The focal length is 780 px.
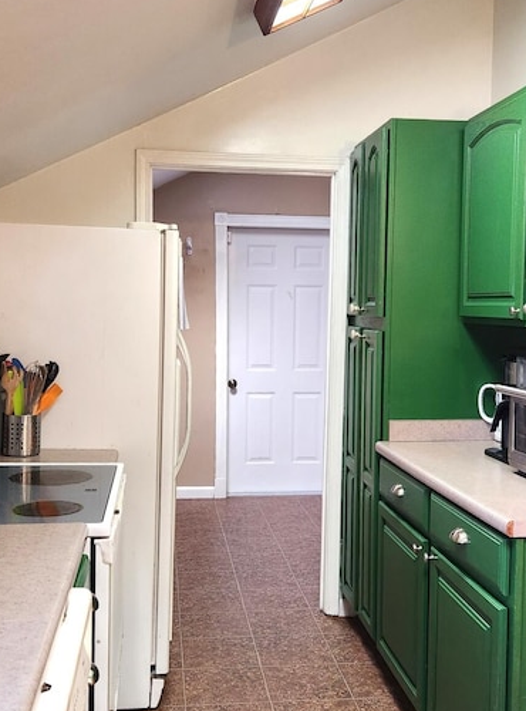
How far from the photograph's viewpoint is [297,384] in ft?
18.5

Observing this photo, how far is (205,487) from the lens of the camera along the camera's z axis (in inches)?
218

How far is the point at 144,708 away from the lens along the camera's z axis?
2.70 m

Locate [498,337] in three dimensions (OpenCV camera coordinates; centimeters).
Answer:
(91, -7, 300)

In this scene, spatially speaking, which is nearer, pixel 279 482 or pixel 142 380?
pixel 142 380

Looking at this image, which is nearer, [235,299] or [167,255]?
[167,255]

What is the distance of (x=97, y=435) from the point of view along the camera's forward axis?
2666mm

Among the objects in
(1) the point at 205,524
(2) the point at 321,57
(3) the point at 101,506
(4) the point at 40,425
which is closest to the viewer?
(3) the point at 101,506

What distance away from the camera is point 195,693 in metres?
2.82

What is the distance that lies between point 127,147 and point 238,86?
1.74 feet

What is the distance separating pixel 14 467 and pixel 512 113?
1.90 m

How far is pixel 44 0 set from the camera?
62.1 inches

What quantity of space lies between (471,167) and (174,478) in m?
1.55

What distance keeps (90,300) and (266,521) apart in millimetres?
2756

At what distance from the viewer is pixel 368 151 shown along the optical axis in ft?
10.2

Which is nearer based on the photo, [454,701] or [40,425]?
[454,701]

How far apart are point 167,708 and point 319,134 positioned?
232 cm

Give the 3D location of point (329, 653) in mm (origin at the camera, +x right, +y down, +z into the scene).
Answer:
(265, 1189, 3150)

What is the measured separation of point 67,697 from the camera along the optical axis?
3.55 feet

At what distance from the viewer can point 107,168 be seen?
3258 millimetres

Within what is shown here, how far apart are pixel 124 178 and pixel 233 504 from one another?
2.81 meters

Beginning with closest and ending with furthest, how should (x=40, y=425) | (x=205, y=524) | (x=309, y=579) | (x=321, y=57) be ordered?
(x=40, y=425) < (x=321, y=57) < (x=309, y=579) < (x=205, y=524)

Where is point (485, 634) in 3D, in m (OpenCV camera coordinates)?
(0.56, 0.70, 1.98)
